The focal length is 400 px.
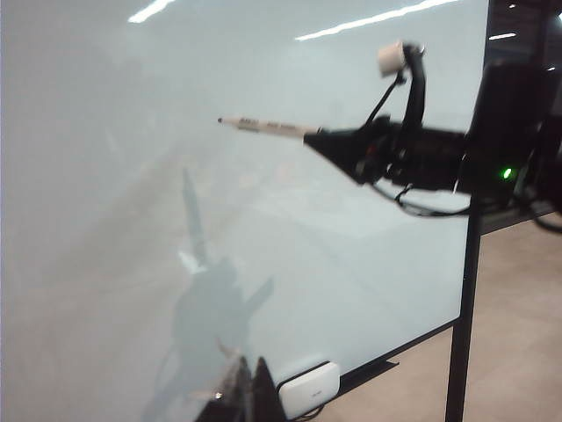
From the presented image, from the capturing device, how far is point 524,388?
177.8cm

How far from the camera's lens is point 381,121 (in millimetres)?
381

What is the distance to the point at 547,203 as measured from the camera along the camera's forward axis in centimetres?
33.5

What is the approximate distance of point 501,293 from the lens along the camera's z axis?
2.744 metres

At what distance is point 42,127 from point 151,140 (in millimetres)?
113

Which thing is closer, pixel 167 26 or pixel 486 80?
pixel 486 80

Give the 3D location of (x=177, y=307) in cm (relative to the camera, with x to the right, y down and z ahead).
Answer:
(-15.3, 13.1, 55.2)

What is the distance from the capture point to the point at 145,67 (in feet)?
1.531

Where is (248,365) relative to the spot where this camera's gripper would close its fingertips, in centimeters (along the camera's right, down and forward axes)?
(-5.6, 20.7, 54.5)

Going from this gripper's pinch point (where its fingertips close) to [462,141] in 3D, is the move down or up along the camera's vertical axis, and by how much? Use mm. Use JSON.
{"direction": "up", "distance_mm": 101}

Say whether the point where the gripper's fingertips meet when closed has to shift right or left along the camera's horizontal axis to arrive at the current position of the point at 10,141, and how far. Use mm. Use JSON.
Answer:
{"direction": "left", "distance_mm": 273}

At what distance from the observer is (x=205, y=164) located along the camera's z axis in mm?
535

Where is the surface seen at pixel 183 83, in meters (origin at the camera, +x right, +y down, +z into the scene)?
(-0.130, -0.160, 0.497)

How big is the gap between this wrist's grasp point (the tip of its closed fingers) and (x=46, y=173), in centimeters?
42.6

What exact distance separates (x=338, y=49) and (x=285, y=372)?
54.3cm

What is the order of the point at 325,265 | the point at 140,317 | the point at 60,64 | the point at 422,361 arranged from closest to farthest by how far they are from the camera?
the point at 60,64
the point at 140,317
the point at 325,265
the point at 422,361

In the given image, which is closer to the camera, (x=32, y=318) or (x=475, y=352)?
(x=32, y=318)

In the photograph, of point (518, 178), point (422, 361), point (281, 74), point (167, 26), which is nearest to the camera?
point (518, 178)

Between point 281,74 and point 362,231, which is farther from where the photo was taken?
point 362,231

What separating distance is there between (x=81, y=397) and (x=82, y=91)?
1.206 feet

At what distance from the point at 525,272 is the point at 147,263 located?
3304 mm

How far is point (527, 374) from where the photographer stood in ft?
6.160

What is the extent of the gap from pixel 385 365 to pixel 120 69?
73.5 centimetres

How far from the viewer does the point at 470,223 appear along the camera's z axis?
960 mm

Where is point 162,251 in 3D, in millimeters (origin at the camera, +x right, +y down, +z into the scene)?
(-165, 52, 524)

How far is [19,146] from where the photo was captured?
16.18 inches

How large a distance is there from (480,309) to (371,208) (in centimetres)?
216.7
